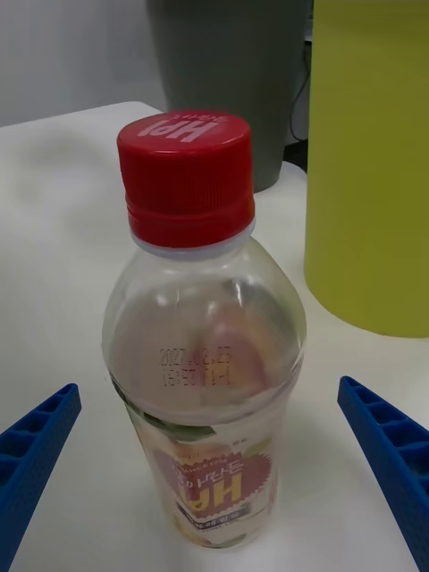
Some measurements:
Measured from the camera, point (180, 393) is 3.8 inches away.
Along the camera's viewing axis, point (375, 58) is 7.2 inches out.
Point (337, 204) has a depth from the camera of 10.2 inches.
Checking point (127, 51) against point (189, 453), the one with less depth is point (189, 453).
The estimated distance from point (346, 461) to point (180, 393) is 7.2 inches.
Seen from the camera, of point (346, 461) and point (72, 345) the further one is point (72, 345).
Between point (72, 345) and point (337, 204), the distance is 9.8 inches.
